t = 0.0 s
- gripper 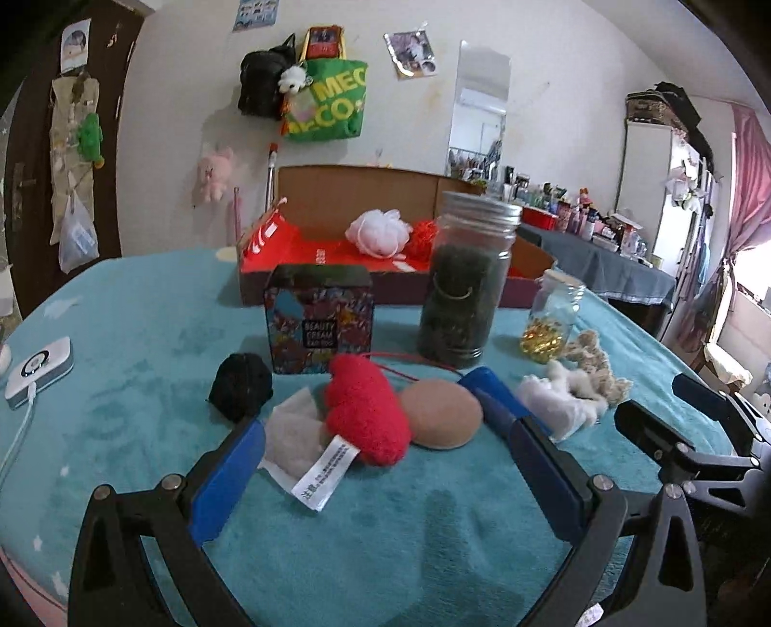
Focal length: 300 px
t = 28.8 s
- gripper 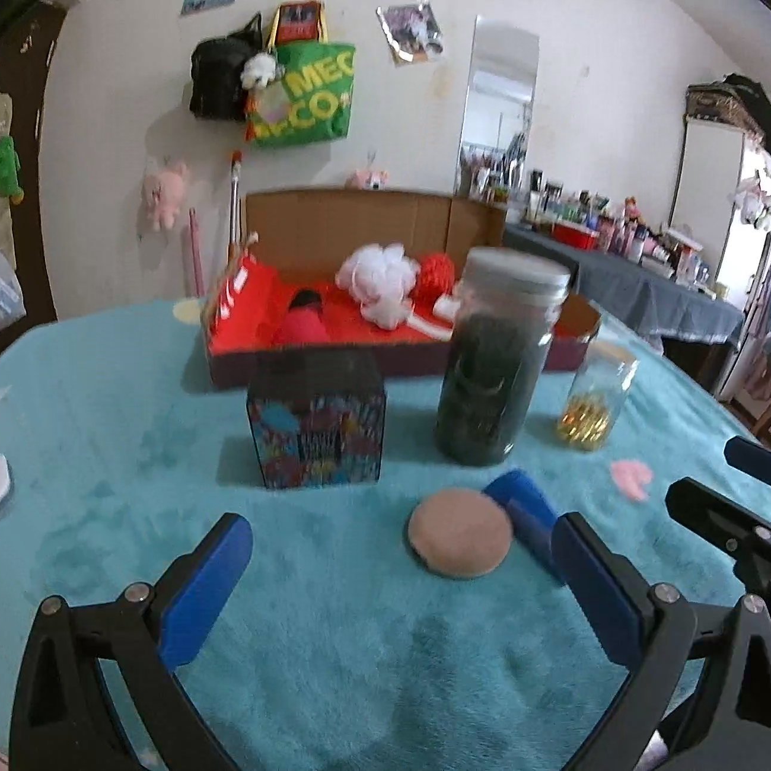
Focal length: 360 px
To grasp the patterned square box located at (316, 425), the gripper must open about 7 cm.
